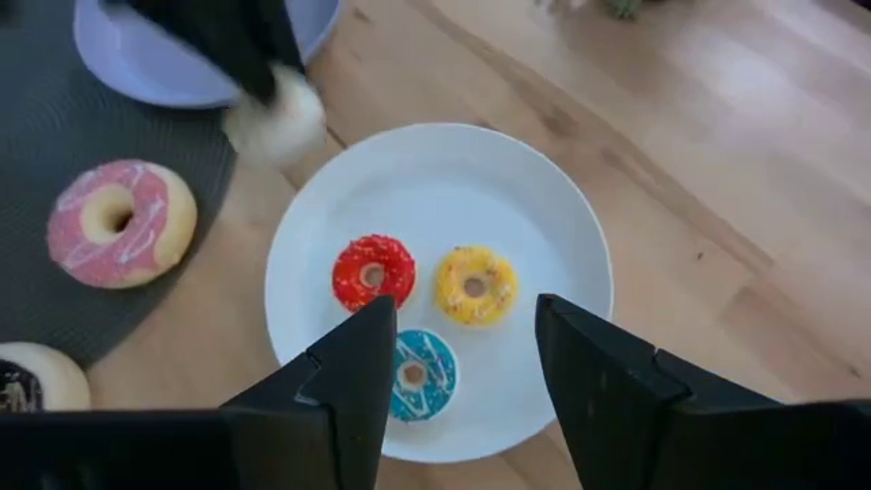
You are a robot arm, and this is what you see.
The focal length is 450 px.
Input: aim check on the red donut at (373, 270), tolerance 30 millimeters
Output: no
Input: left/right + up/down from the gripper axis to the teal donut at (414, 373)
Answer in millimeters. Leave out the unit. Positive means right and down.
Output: (-21, 92)
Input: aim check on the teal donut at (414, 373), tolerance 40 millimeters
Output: no
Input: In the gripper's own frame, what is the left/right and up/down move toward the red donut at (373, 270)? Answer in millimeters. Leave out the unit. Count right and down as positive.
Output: (-46, 48)
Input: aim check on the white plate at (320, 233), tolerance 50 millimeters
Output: no
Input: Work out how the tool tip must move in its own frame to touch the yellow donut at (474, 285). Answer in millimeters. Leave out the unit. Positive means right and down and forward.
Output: (12, 54, 131)
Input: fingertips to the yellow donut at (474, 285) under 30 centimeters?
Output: yes
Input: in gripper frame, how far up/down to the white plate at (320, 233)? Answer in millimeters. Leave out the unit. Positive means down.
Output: 35
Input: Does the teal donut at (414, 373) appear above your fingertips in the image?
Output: no
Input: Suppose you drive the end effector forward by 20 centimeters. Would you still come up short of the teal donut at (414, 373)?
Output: no
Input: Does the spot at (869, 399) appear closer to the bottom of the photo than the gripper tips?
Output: yes
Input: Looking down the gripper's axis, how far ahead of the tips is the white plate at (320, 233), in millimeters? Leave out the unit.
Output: 166
